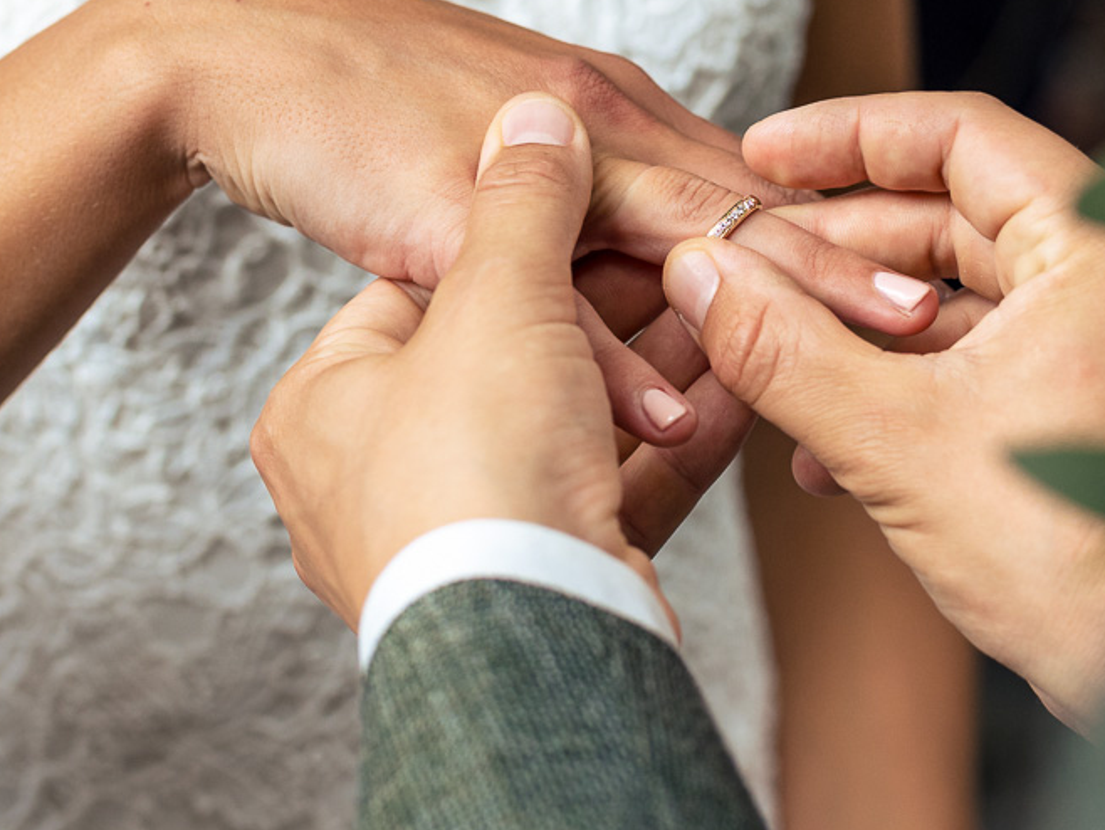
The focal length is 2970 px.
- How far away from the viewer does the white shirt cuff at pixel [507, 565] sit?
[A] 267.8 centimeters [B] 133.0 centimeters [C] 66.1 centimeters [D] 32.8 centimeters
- C
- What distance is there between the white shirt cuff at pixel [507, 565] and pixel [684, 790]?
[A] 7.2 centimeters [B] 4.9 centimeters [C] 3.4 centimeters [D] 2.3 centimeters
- A
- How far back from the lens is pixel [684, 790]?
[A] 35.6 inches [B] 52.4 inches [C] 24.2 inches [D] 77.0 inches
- C
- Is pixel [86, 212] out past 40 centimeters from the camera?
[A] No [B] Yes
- B
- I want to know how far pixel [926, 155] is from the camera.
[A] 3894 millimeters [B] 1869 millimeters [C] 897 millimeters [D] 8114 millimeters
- C
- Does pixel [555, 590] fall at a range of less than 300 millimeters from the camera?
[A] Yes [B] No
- B
